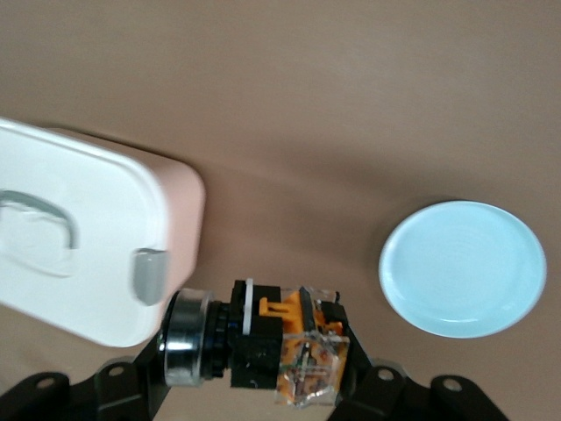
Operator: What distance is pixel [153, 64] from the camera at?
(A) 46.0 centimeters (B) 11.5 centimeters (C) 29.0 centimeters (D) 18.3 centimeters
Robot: (A) 46.0 centimeters
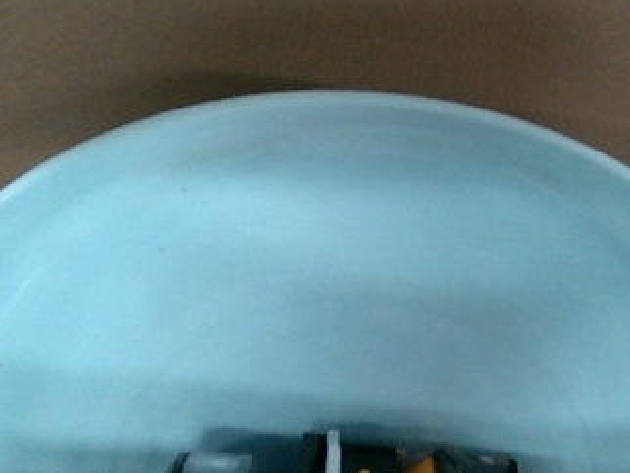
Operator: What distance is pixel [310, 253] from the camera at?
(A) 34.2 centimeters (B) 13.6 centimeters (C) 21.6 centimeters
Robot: (B) 13.6 centimeters
